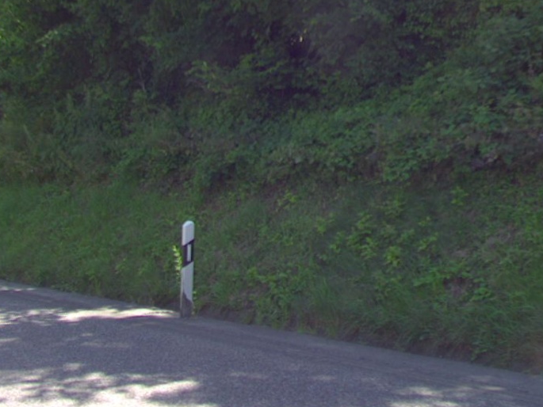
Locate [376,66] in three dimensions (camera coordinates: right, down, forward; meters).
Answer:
(1.44, -1.84, 10.82)

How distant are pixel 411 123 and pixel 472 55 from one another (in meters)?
1.71

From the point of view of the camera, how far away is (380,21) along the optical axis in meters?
11.2

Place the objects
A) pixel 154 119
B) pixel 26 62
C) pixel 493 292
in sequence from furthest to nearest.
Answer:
pixel 26 62
pixel 154 119
pixel 493 292

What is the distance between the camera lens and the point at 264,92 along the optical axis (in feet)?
41.3

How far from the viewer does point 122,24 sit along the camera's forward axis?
49.7 feet

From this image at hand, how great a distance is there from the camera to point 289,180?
10.6m

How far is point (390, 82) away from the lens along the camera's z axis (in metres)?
10.7

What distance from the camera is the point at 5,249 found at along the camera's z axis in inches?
518

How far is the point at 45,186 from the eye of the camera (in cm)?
1492

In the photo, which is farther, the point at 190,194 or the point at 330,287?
the point at 190,194

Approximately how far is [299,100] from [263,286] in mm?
4124

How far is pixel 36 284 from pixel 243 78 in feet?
14.9

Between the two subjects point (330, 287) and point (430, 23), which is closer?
point (330, 287)

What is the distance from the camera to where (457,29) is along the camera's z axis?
10.9 meters

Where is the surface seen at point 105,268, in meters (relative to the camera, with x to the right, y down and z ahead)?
(-2.34, 0.89, 11.17)

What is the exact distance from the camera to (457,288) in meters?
7.37

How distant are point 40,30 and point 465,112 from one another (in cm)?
1027

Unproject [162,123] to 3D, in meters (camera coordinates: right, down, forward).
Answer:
(-1.80, -1.29, 12.94)

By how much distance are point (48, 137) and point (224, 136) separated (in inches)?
208

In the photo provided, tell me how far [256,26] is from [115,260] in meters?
4.86

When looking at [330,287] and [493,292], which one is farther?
[330,287]

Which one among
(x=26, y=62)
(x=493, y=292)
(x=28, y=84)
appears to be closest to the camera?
(x=493, y=292)
